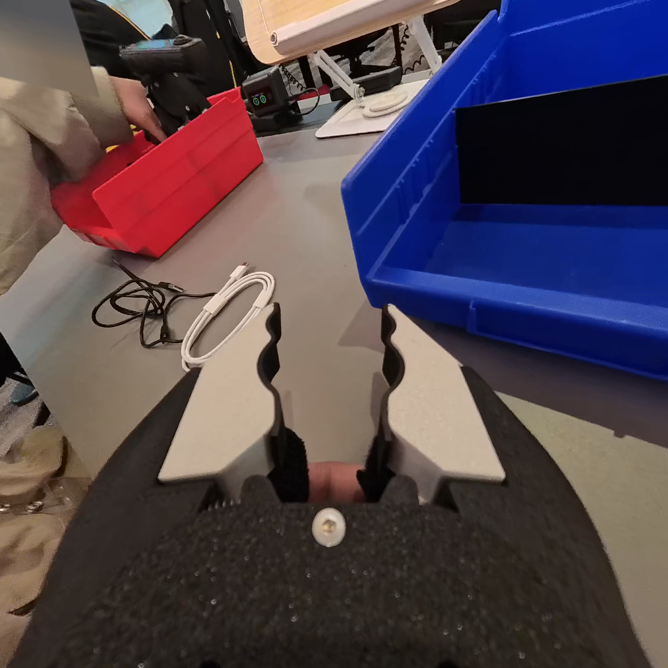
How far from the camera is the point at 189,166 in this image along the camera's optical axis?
15.85 inches

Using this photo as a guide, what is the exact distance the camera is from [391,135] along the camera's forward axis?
157mm

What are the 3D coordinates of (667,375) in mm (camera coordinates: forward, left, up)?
(113, -134, -17)

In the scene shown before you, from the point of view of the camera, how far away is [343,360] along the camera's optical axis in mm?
201

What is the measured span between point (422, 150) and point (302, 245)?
15.6 centimetres

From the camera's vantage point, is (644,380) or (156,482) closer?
(156,482)

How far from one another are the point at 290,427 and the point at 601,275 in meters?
0.217

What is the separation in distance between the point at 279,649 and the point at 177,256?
1.444 ft

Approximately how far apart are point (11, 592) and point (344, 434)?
25.4 cm

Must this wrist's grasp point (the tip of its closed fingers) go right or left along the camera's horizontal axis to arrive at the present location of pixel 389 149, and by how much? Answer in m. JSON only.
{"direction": "right", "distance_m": 0.032}

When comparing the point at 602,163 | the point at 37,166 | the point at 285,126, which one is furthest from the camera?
the point at 285,126

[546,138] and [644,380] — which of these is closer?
[644,380]

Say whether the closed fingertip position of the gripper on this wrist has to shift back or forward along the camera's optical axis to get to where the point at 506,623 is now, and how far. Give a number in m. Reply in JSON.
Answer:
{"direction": "back", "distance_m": 0.113}

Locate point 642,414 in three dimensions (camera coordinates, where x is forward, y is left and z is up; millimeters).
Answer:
(130, -143, -37)

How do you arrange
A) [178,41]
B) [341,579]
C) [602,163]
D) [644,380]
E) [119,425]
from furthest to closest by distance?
[178,41]
[119,425]
[602,163]
[644,380]
[341,579]

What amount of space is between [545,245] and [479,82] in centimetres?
14.8

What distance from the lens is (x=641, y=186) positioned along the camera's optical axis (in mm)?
184

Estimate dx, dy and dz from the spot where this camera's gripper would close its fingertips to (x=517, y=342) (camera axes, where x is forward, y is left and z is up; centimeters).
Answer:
(-0.9, -9.5, -2.0)

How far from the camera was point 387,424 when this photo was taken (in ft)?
0.241

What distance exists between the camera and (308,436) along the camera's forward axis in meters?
0.176

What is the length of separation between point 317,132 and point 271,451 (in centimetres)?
57.5

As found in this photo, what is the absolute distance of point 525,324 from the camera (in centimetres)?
13.1

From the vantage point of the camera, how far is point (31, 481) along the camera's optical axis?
0.237 m

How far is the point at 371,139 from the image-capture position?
1.360 ft

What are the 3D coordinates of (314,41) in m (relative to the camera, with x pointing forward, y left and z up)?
(0.352, 0.025, 0.367)

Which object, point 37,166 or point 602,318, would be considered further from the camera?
point 37,166

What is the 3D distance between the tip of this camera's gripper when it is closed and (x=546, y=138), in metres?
0.188
